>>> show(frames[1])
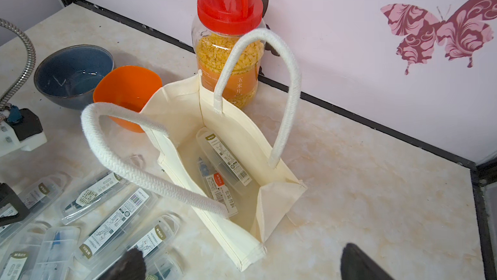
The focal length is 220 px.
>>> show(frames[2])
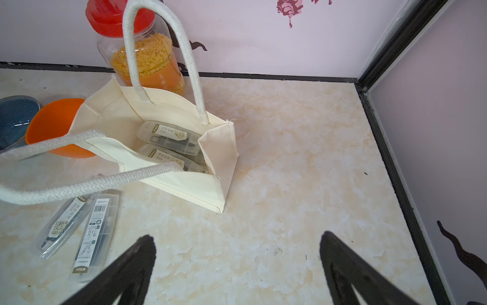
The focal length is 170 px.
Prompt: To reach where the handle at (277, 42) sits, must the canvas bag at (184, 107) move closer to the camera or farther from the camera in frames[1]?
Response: Closer

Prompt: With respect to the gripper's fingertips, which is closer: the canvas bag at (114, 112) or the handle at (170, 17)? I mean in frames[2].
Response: The handle

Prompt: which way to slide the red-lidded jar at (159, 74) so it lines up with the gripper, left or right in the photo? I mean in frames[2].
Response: Right

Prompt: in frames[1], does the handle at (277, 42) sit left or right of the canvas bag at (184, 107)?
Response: Right

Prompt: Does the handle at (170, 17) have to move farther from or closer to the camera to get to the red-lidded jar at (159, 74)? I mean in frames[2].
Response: Farther

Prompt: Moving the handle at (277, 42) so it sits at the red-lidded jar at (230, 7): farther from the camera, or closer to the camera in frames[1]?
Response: Farther

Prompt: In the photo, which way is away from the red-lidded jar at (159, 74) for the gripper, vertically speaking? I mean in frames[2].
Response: Down

